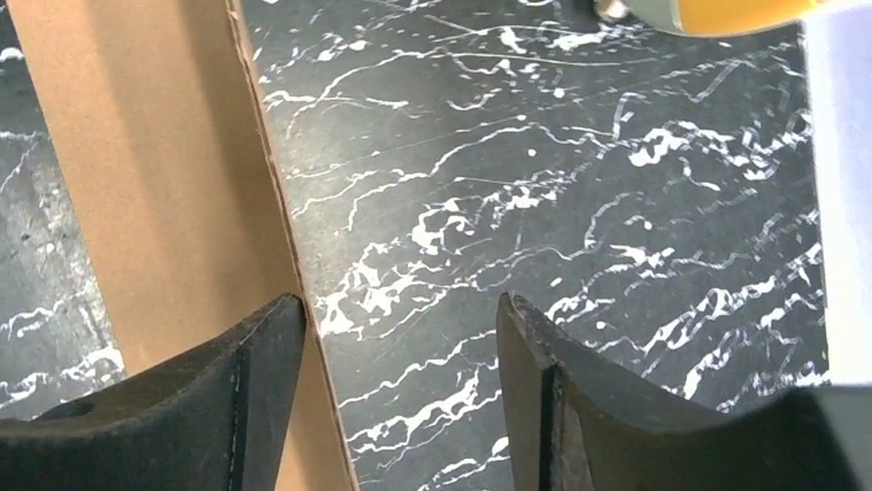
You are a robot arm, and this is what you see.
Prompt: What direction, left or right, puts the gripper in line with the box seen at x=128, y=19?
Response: left

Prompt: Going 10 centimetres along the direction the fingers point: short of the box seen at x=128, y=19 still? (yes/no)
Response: no

